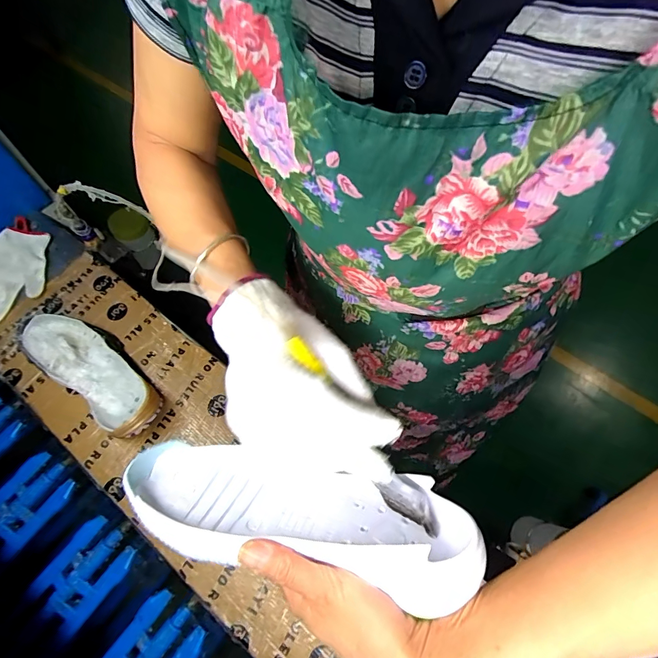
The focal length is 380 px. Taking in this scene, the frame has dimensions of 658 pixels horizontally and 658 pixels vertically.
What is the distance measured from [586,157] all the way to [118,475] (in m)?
0.62

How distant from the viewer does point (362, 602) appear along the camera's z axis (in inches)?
8.61

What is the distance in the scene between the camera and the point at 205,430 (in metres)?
0.56

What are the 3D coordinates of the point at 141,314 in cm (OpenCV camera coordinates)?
(-32.7, -2.5, 66.1)

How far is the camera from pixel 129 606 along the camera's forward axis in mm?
653

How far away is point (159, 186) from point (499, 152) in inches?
10.85

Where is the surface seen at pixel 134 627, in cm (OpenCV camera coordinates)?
(-24.8, 38.3, 48.6)

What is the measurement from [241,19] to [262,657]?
58.4cm

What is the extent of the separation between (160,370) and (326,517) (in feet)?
1.44

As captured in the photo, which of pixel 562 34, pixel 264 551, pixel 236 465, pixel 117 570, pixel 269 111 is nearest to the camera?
pixel 562 34

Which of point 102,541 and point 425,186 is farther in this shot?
point 102,541

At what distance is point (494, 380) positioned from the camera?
15.89 inches

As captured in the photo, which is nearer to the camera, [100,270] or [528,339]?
[528,339]

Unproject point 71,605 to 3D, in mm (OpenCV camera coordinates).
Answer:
(-338, 362, 497)

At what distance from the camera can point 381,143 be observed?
0.15 meters

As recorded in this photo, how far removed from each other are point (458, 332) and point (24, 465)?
25.83 inches

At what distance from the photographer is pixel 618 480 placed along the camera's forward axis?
3.958 ft

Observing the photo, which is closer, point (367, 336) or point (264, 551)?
point (264, 551)

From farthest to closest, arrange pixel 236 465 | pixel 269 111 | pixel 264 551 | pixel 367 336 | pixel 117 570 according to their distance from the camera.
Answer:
pixel 117 570
pixel 367 336
pixel 236 465
pixel 264 551
pixel 269 111

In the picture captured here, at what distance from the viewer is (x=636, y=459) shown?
122.9 cm

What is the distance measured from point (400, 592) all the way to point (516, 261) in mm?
199

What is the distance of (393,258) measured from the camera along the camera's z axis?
19.9 cm

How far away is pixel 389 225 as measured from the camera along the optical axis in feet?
0.59
